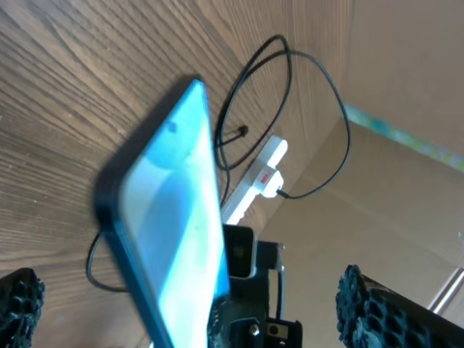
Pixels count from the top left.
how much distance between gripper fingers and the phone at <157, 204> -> The fingertips are 2.7cm from the phone at <157, 204>.
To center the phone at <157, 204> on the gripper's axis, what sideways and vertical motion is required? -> It's 0.9cm left and 2.5cm up.
